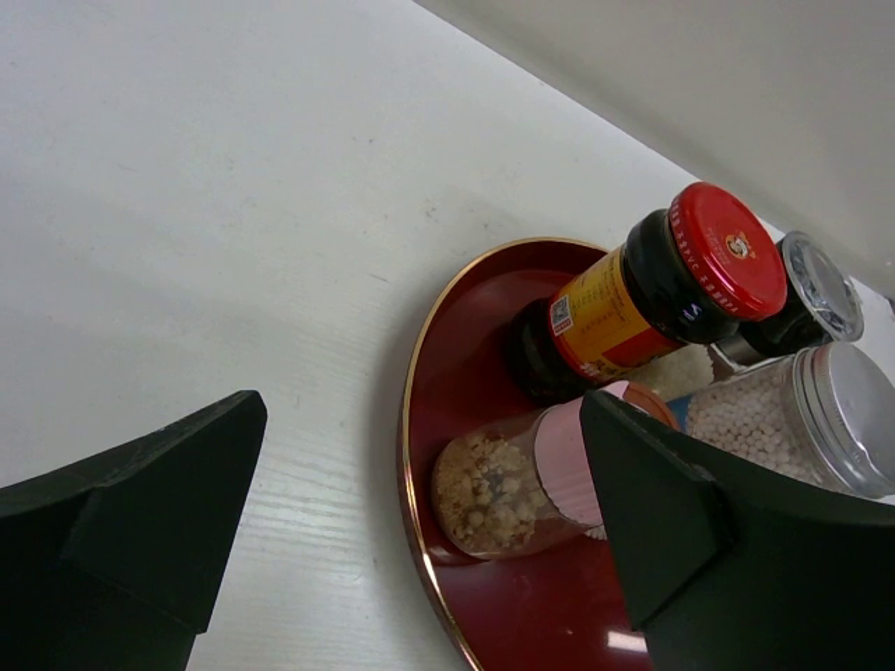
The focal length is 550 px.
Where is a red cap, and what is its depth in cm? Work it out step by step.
Location: (725, 245)
Edges: (685, 188), (770, 314)
Size in the image = sqrt((770 - 685)**2 + (314 - 188)**2) = 152 px
Real size ~ 6.3 cm
Depth = focal length * real size / size in the image = 550 * 6.3 / 152 = 22.8 cm
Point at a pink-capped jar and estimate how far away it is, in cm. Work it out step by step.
Location: (513, 495)
Edges: (498, 421), (535, 553)
Size in the image = sqrt((535 - 498)**2 + (553 - 421)**2) = 137 px
Real size ~ 6.1 cm
Depth = focal length * real size / size in the image = 550 * 6.1 / 137 = 24.5 cm
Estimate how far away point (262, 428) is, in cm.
15.4
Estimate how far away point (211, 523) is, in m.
0.118
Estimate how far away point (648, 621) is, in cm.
10.4
